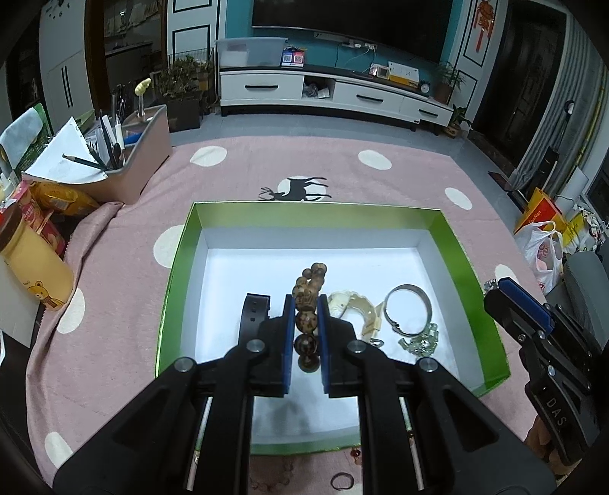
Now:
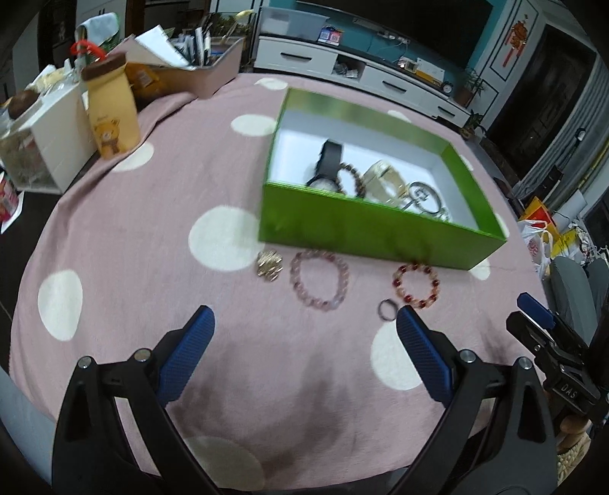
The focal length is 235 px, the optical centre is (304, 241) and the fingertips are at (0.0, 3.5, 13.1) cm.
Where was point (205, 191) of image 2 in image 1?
[135, 369]
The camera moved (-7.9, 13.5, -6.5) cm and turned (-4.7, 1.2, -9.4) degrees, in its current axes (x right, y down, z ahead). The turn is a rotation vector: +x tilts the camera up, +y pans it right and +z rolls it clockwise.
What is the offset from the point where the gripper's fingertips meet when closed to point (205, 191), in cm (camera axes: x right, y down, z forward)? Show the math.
In image 1: (135, 369)
Lens distortion: too large to triangulate
Depth ≈ 22.8 cm
Right of the camera ≈ -10.5 cm
Down from the camera ≈ -5.3 cm
From the fingertips = (right, down, depth) − fingertips = (-10.5, -5.3, 22.8) − (0.0, 3.5, 13.1) = (-10.5, -8.8, 9.7) cm
Would the fingertips close on that exact spot? no
